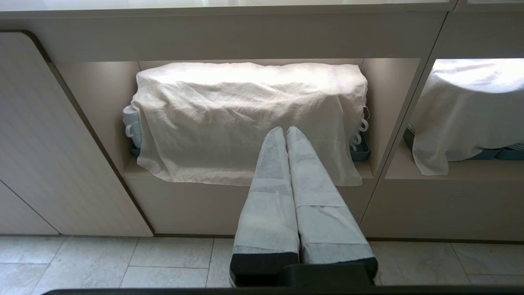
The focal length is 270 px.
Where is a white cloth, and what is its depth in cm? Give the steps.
Location: (249, 111)
Edges: (140, 123), (361, 124)
Size in the image = sqrt((361 - 140)**2 + (124 - 123)**2) = 221 px
Actual size ~ 68.0 cm
Depth = focal length * actual size / size in the image = 270 * 68.0 / 221 = 83.1 cm
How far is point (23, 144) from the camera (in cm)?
76.0
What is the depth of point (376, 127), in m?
0.80
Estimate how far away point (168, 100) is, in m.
0.84
